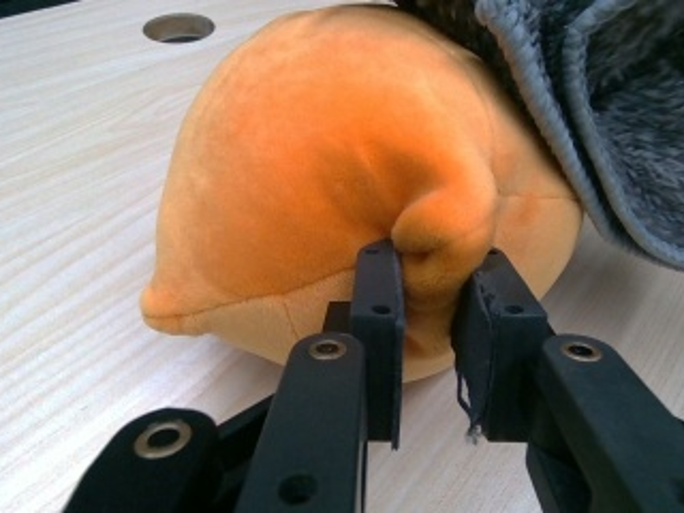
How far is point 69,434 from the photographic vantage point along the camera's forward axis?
158mm

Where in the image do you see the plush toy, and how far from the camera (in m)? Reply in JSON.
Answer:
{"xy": [340, 169], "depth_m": 0.094}

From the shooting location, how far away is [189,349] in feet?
0.588

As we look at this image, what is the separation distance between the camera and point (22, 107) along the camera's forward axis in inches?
10.91

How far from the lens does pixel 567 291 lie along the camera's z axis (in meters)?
0.200

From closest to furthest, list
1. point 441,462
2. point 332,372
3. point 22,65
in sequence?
point 332,372, point 441,462, point 22,65

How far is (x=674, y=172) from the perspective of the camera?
13.1cm

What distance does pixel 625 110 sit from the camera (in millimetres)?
131

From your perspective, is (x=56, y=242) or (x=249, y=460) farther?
(x=56, y=242)

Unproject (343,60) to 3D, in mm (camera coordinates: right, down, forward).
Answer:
(0, -41, 96)

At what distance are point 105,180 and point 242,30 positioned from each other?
0.177 metres

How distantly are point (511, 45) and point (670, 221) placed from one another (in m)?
0.079

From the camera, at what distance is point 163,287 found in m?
0.126

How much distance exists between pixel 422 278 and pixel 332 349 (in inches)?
1.12

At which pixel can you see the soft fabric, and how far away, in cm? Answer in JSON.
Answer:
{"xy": [437, 257], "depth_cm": 8.9}

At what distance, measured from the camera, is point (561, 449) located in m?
0.067

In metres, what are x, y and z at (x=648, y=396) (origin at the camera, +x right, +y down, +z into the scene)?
(0.041, 0.019, 0.057)

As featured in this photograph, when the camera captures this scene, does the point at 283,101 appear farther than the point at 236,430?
Yes

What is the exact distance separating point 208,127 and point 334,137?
0.106ft
